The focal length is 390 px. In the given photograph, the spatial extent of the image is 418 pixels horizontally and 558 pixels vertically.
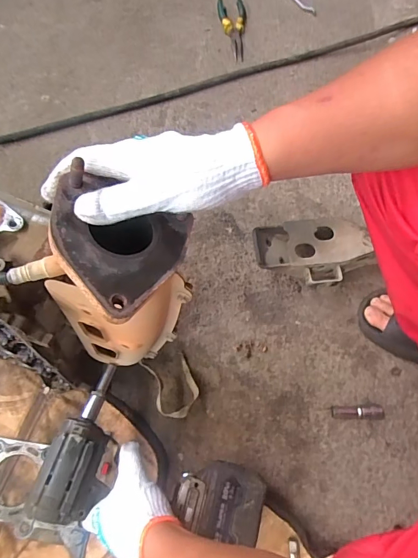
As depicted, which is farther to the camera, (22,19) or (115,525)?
(22,19)

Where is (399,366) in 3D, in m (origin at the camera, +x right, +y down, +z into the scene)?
(0.325, 0.149, 0.674)

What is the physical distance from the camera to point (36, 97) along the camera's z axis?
87.7 cm

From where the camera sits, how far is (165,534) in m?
0.383

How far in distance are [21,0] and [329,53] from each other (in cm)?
79.4

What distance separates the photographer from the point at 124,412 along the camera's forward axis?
0.627 meters

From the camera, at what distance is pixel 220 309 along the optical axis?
70.2 cm

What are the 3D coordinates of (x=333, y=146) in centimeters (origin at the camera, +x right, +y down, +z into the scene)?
(9.7, -10.3, 30.7)

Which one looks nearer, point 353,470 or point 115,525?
point 115,525

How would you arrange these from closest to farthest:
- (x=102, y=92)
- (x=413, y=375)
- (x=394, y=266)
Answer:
(x=394, y=266) → (x=413, y=375) → (x=102, y=92)

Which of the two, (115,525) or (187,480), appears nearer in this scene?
(115,525)

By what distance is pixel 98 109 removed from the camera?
86.7 cm

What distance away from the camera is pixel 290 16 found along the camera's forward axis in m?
0.985

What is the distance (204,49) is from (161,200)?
32.06 inches

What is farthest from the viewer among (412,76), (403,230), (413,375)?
(413,375)

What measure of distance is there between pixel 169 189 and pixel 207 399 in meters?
0.436

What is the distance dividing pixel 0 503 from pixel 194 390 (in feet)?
1.051

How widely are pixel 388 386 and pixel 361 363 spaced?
2.23 inches

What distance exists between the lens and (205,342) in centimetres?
67.9

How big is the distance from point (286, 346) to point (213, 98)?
0.571 metres

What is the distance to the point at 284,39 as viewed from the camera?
3.128 feet

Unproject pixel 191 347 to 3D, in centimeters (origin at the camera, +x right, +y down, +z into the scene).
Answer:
(-3.1, 11.7, 67.4)

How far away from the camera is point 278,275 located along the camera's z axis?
72.8 centimetres
